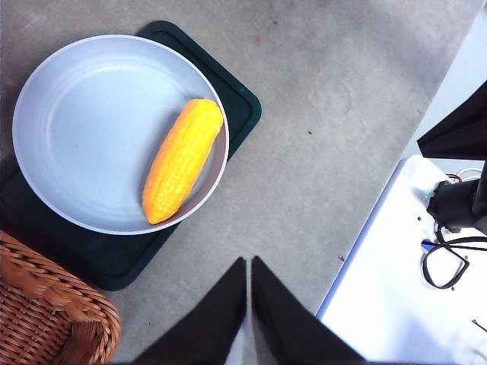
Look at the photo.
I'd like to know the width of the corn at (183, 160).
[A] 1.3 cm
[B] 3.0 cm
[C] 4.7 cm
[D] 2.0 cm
[C] 4.7 cm
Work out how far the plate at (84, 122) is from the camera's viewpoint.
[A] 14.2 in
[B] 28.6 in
[A] 14.2 in
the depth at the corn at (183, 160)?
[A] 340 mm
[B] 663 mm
[A] 340 mm
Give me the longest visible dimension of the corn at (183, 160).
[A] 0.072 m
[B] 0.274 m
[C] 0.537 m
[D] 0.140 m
[D] 0.140 m
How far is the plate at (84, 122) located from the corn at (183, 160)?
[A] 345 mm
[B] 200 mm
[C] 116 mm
[C] 116 mm
